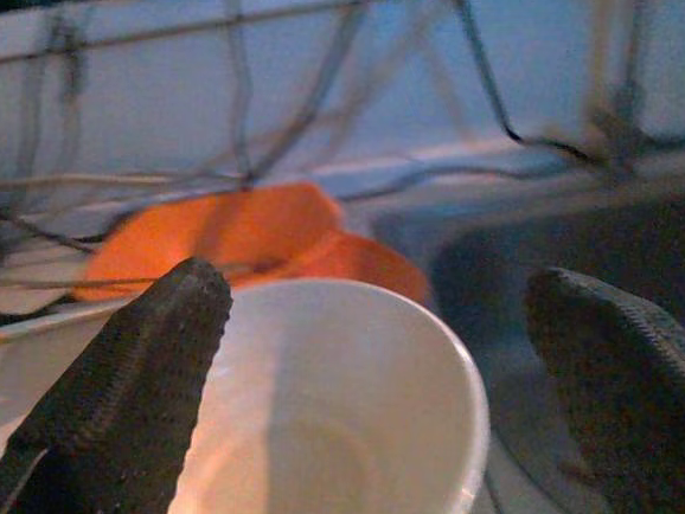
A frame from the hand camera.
### Is it the case that the spot at (612, 147) is closer to the camera than the spot at (257, 464)?
nope

### What's the range from the camera to the spot at (170, 340)? I need it in inches.
2.9 in

### Measure the spot at (612, 147) to the spot at (296, 441), straight line. I need it in inches.
17.0 in

### Estimate the camera's range to the spot at (296, 441). I need it in inches.
9.3 in

### depth from camera for the spot at (107, 354)
I need it in inches.
2.6 in

### Calculate the distance from the spot at (107, 354) to the spot at (257, 464). I need it in inches.
7.3 in

